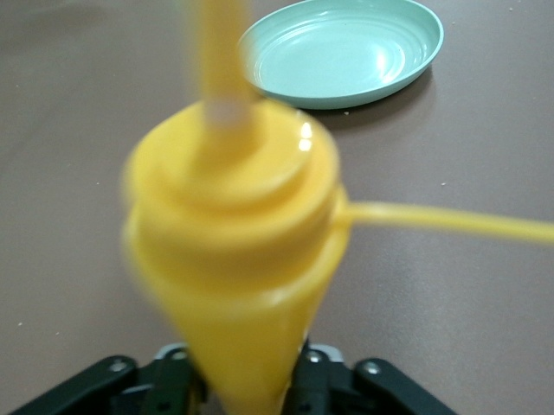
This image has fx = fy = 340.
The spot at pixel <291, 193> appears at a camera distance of 6.1 inches.
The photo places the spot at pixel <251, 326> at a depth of 4.3 inches.
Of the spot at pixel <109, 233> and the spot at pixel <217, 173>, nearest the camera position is the spot at pixel <217, 173>.
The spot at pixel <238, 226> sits 4.9 inches from the camera.
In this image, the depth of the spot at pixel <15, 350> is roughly 8.1 inches.
